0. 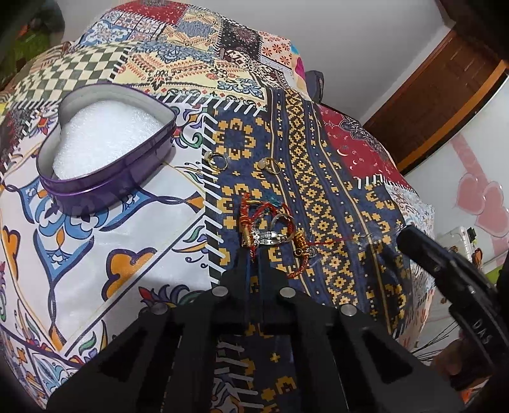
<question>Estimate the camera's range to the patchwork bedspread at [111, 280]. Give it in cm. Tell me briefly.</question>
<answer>About 7.8cm.</answer>
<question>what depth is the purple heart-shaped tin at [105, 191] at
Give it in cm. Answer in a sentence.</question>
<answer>It's about 8.6cm away.</answer>
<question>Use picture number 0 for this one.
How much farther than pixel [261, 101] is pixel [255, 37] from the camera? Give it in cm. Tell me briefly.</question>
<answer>Approximately 28.9cm.</answer>
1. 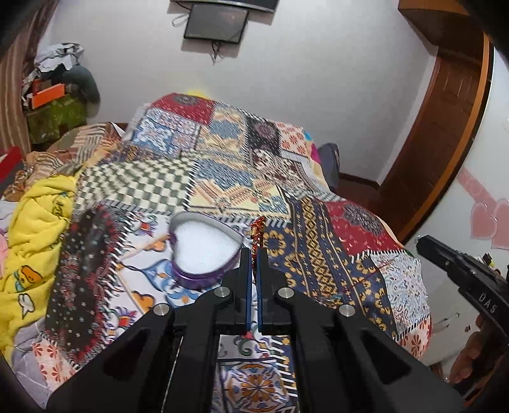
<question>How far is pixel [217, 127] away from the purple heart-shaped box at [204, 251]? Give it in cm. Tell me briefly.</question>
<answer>Close to 57.3cm.</answer>
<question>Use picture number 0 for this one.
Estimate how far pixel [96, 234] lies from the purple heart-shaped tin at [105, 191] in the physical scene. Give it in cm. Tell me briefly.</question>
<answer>2.6cm</answer>
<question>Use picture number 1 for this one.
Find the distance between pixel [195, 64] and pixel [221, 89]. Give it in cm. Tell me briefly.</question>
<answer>Around 29.7cm, point to point.</answer>
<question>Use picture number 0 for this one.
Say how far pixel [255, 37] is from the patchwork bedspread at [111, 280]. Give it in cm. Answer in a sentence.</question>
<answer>I get 72.6cm.</answer>
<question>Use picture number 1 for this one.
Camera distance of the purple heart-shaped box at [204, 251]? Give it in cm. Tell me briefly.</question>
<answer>Estimated at 23.0cm.</answer>
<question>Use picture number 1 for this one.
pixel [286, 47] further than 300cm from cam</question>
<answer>no</answer>
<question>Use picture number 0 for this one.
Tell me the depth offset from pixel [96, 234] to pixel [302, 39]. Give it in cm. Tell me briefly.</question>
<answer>Roughly 95.5cm farther from the camera.</answer>
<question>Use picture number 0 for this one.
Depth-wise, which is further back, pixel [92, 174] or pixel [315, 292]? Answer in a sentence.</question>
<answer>My answer is pixel [315, 292].</answer>
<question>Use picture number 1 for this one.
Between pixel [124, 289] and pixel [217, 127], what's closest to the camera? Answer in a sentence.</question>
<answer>Pixel [124, 289] is in front.</answer>
